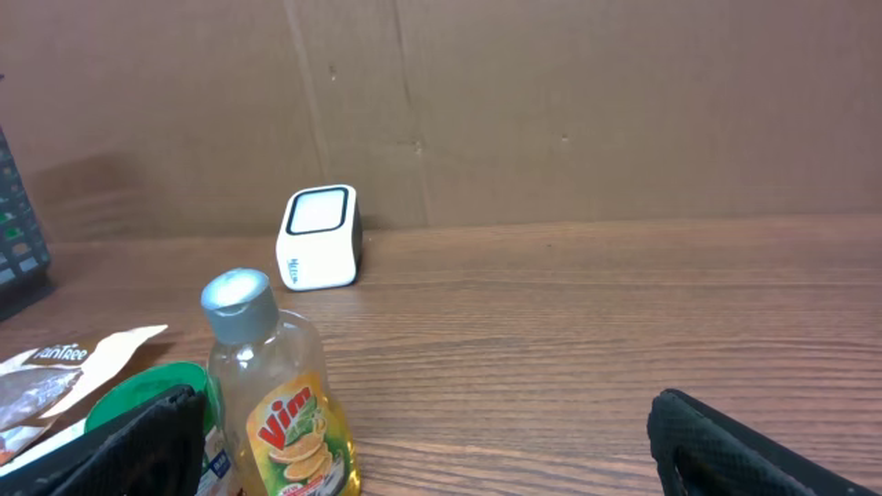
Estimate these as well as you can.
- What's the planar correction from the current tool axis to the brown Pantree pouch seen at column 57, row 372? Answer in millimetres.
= 333 to the left / 189 down
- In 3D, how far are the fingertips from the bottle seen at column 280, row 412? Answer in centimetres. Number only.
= 16.0
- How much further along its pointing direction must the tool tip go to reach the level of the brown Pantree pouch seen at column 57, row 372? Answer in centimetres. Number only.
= 23.1
